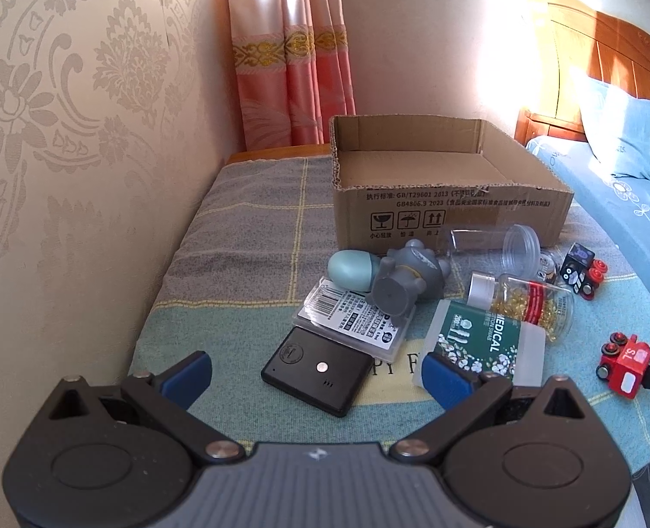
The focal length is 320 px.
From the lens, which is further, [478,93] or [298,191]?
[478,93]

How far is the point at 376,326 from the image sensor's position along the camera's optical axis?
239mm

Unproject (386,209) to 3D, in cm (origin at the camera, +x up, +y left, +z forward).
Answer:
(4.7, -5.2, 27.0)

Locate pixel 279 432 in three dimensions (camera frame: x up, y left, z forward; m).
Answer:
(-0.111, 0.030, 0.191)

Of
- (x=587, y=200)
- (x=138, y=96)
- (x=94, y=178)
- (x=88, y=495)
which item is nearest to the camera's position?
(x=88, y=495)

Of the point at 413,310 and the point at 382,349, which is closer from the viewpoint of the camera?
the point at 382,349

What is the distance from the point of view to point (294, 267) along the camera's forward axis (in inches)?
12.10

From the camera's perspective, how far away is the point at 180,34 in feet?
1.08

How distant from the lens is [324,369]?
0.21m

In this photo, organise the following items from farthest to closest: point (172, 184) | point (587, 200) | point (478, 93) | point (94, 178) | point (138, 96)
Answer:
point (478, 93) > point (587, 200) > point (172, 184) > point (138, 96) > point (94, 178)

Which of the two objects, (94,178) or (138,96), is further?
(138,96)

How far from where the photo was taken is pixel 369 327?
0.781ft

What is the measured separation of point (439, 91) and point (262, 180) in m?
0.97

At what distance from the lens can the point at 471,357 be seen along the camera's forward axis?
0.18 m

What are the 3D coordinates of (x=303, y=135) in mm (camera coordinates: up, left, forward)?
(261, 42, 615)

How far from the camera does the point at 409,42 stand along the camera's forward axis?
0.92 m

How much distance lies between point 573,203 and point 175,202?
0.57 m

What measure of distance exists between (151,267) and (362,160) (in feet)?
1.04

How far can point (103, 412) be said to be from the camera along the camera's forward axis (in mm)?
62

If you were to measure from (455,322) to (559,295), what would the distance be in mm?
96

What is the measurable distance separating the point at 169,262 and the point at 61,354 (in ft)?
0.63

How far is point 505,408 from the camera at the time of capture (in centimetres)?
7.8

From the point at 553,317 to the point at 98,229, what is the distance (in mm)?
371
